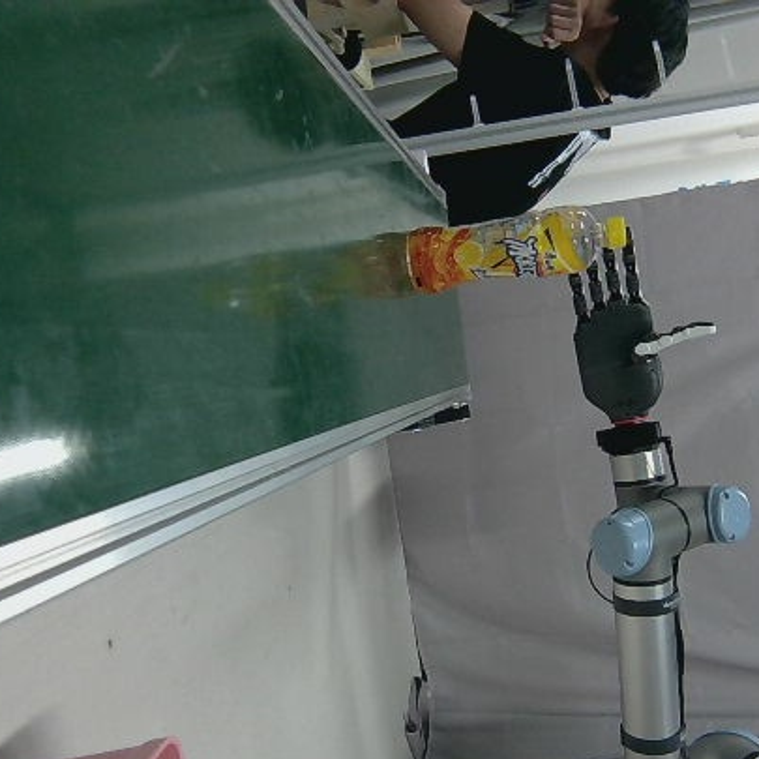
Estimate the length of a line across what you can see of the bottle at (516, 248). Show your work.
True size ≈ 6.0 cm
Endpoints: (512, 217), (520, 276)
Size in the image = √((520 - 512)² + (276 - 217)²) = 60 px
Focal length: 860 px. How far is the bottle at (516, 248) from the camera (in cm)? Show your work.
Depth = focal length · true size / size in the image = 860 · 6.0 / 60 = 86.0 cm
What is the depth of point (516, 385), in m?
1.51
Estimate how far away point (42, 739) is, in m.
0.53
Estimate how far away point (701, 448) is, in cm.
149.6
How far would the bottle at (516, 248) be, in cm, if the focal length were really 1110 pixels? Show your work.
Depth = focal length · true size / size in the image = 1110 · 6.0 / 60 = 111.0 cm
